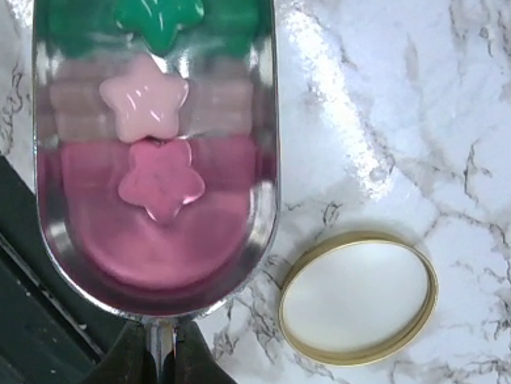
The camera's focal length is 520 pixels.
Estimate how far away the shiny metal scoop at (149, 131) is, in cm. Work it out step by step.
Actual span ≈ 5.4 cm
Edge pixels: (36, 134), (277, 129)
Span in the image = sqrt((277 - 36)^2 + (134 - 129)^2) = 241 px
Depth = focal length * actual span / span in the image = 520 * 5.4 / 241 = 11.7 cm
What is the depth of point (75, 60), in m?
0.11
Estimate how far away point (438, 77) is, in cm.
23.1
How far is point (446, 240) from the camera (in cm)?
27.4
